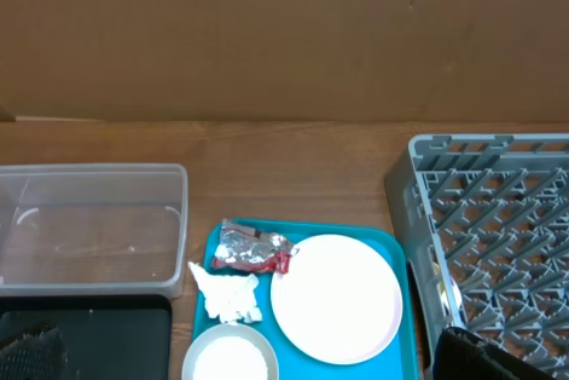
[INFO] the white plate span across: 17.3 cm
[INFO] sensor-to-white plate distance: 57.1 cm
